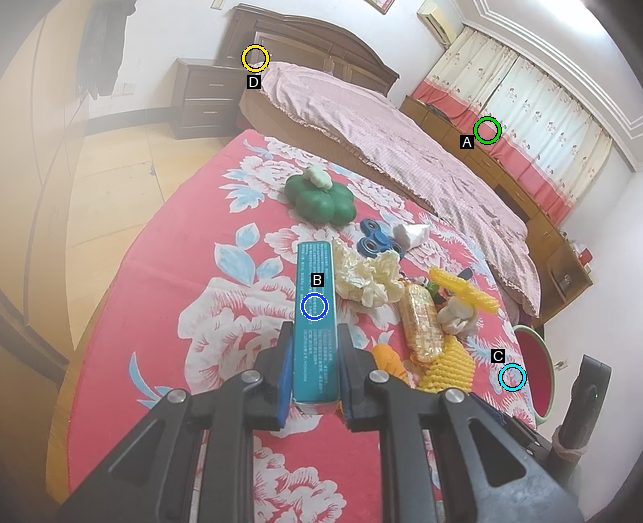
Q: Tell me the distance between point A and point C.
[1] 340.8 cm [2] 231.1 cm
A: [1]
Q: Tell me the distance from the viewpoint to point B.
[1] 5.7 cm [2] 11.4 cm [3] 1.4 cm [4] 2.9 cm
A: [2]
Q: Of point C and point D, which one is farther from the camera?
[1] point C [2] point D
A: [2]
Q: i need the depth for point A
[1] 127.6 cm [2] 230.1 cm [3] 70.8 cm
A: [2]
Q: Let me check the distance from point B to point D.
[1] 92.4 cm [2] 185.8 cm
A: [2]
